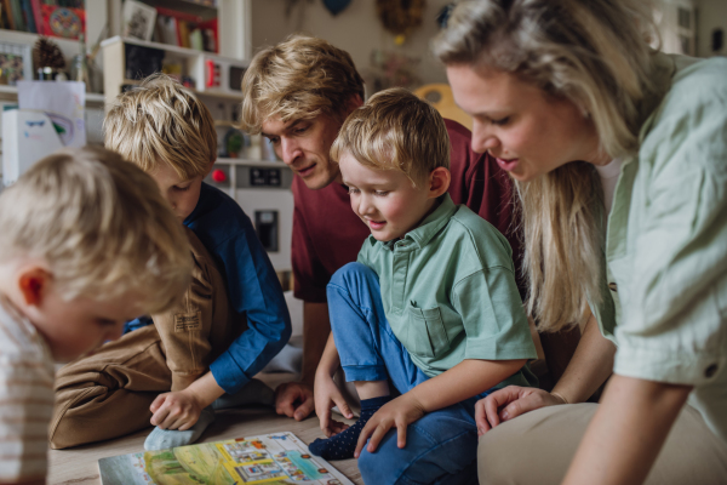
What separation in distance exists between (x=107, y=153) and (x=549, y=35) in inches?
19.6

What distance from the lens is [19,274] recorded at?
0.60m

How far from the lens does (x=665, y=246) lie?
55 cm

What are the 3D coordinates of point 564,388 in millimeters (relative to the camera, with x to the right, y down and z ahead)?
(356, 259, 1040)

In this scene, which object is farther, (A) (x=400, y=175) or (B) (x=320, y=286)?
(B) (x=320, y=286)

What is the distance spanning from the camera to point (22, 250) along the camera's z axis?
60cm

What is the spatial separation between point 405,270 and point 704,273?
61 cm

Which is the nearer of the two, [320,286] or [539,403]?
[539,403]

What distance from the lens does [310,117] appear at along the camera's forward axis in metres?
1.31

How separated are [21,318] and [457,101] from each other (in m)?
0.55

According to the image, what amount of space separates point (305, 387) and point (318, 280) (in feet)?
1.00

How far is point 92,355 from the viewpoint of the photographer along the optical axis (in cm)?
132

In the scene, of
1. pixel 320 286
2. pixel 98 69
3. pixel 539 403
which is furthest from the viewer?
pixel 98 69

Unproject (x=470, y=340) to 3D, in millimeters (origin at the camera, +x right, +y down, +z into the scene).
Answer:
(183, 166, 1000)

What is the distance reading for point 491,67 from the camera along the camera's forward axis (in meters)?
0.65

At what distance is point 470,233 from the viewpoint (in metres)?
1.03

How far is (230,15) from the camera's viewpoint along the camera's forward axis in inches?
138

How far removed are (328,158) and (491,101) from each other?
2.39 feet

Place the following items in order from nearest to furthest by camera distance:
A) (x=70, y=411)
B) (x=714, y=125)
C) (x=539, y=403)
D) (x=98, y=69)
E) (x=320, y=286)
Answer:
(x=714, y=125)
(x=539, y=403)
(x=70, y=411)
(x=320, y=286)
(x=98, y=69)

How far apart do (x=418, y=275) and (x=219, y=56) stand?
2.70 m

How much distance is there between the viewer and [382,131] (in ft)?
3.52

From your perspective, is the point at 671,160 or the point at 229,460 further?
the point at 229,460

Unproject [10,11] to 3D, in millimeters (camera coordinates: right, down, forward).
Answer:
(-1756, -1147, 2914)
